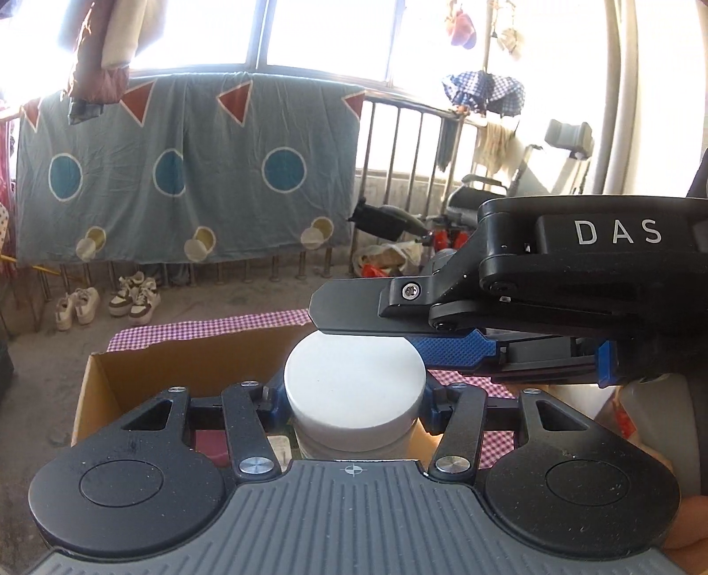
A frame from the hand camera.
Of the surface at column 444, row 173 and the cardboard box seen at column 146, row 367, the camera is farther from the surface at column 444, row 173.
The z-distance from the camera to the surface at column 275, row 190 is 141 cm.
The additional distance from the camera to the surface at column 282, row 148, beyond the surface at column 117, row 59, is 79 cm.
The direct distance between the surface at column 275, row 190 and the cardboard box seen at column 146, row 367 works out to 126 cm.
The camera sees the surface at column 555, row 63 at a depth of 112 cm.
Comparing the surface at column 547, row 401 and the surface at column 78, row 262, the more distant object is the surface at column 78, row 262.
